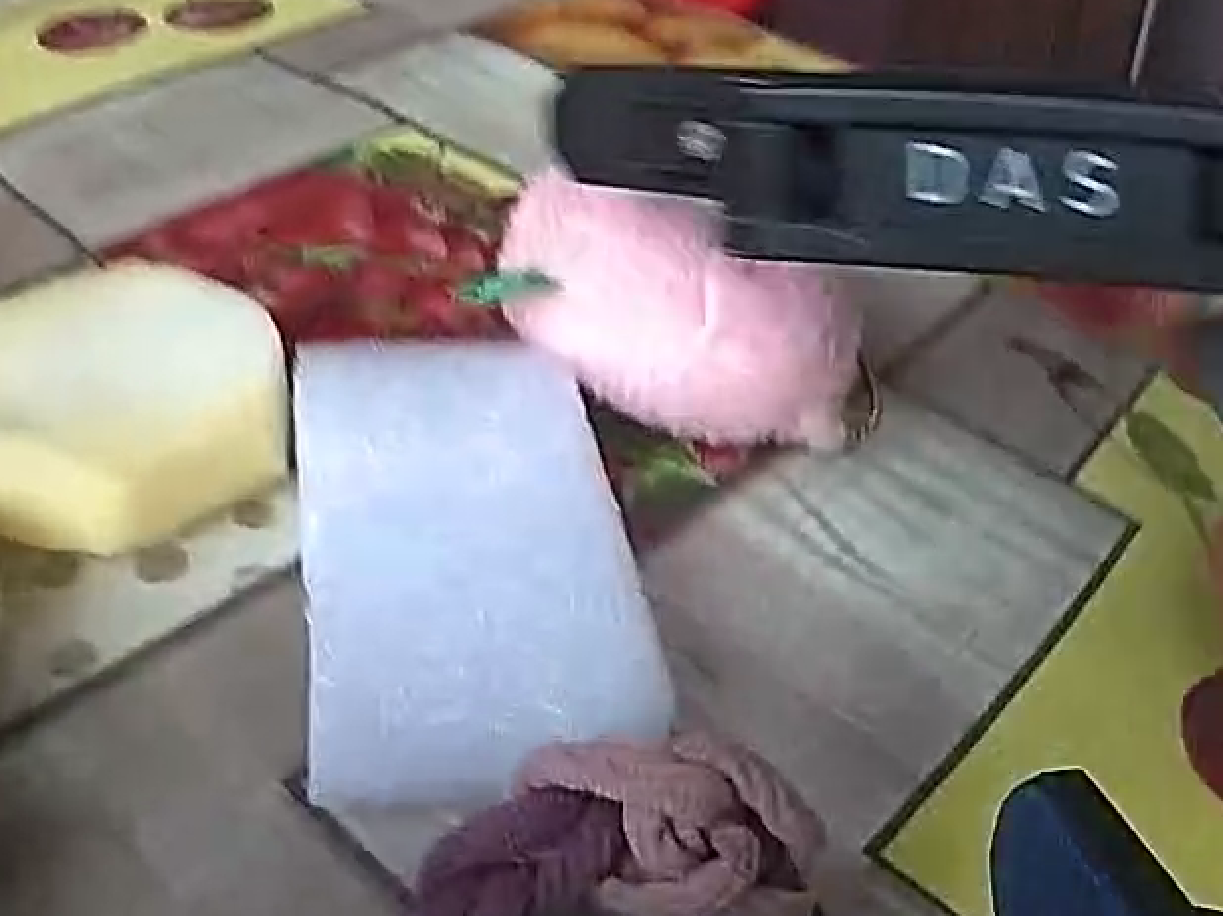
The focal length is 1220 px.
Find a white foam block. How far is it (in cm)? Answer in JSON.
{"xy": [464, 580], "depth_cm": 18.3}
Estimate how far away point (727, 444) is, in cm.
23.7
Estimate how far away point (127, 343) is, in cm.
21.6
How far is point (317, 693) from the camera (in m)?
0.168
